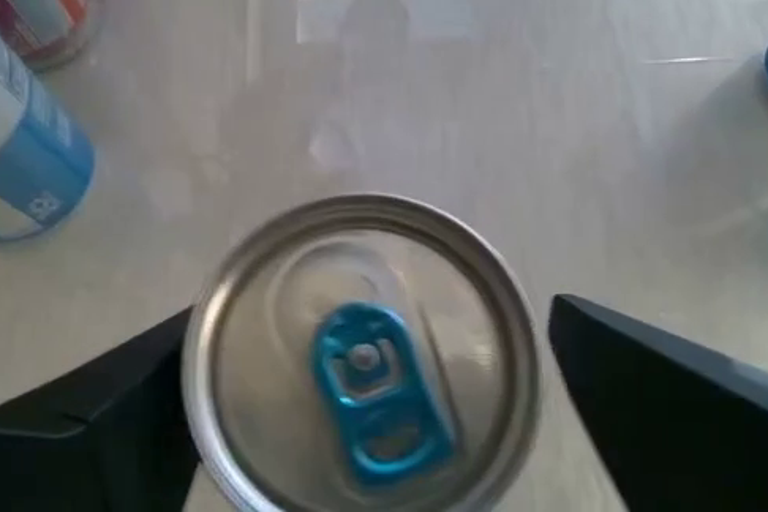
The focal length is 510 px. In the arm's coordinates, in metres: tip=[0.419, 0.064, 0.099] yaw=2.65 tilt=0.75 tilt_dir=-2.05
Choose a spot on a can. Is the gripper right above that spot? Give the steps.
Can: pixel (372, 340)
Going straight down, the gripper lands at: (398, 317)
Gap right in the image ~ -0.006 m
Gap up in the image ~ -0.011 m
Image right, in the arm's axes = (cos(yaw), sin(yaw)) = (cos(2.65), sin(2.65)) = (-0.882, 0.472)
Image up, in the arm's axes = (-sin(yaw), cos(yaw)) = (-0.472, -0.882)
Move = gap right * image right + gap up * image up = -0.006 * (-0.882, 0.472) + (-0.011) * (-0.472, -0.882) = (0.010, 0.007) m
New position = tip + move = (0.419, 0.064) + (0.010, 0.007) = (0.429, 0.071) m
Length of the move = sqrt(0.010**2 + 0.007**2) = 0.012 m
Lined up (within 0.02 m)? 0.012 < 0.02, so yes
